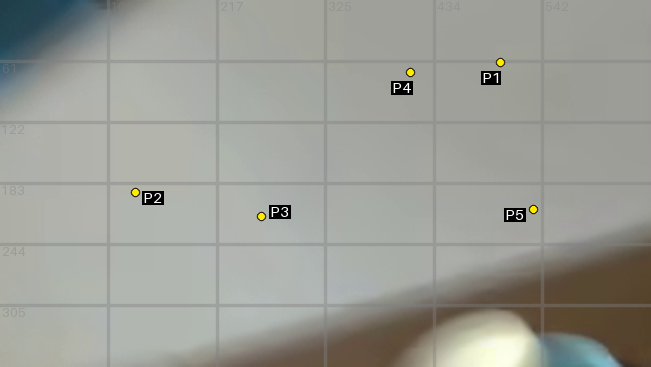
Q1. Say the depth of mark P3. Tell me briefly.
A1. The camera is 0.755 m from mark P3.

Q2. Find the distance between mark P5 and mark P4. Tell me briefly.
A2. My estimate is 0.153 m.

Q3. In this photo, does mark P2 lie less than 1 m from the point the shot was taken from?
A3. yes

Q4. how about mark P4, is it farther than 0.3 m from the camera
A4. yes

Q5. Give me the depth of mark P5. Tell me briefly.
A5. 0.640 m from the camera.

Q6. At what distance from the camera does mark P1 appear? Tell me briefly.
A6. Mark P1 sits about 0.604 m away.

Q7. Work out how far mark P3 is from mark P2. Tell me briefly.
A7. Roughly 0.146 m in a straight line.

